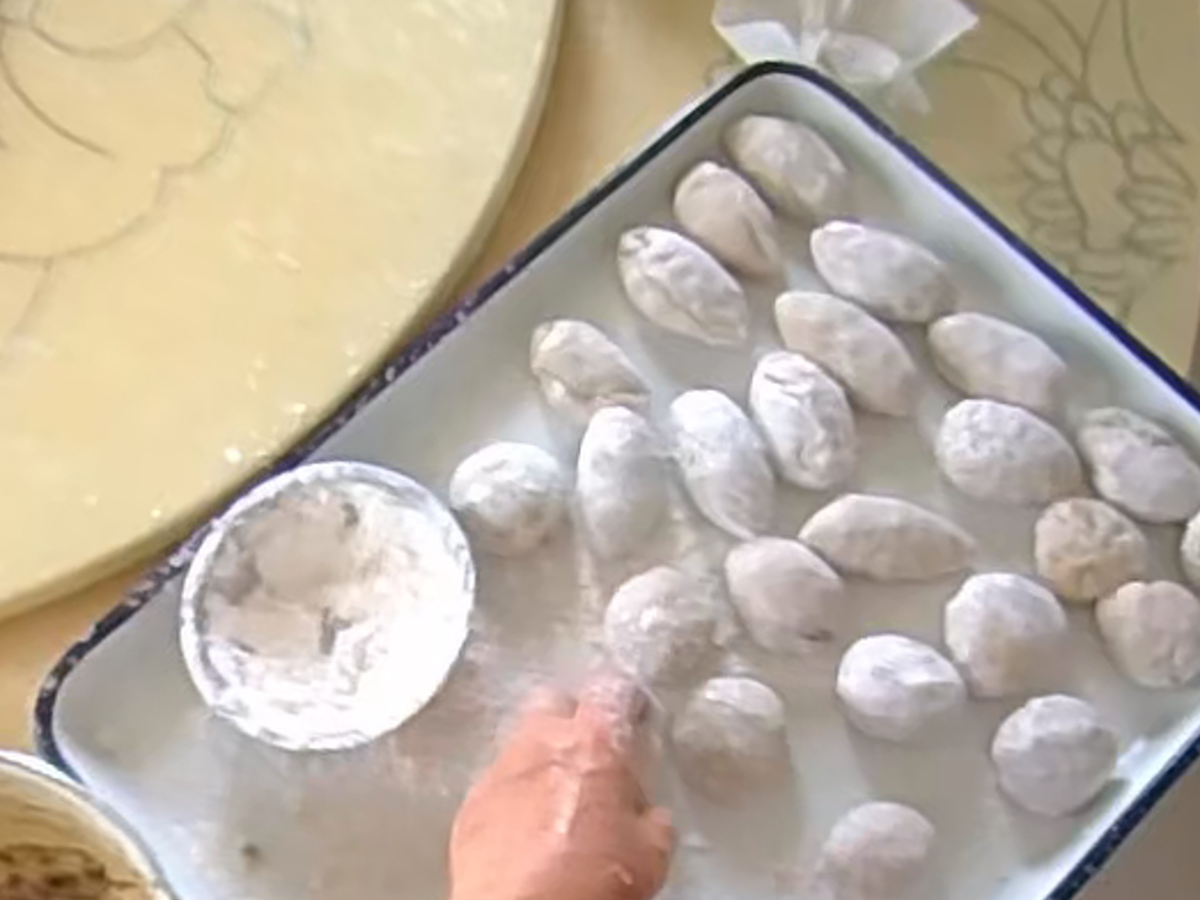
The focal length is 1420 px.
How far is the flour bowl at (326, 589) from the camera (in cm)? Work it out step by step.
Edges: (179, 607), (474, 607)
Actual size ≈ 12.6 cm
Size in pixels = 474 − 179 = 295 px
Depth = focal length × actual size / size in pixels = 1420 × 12.6 / 295 = 60.7 cm
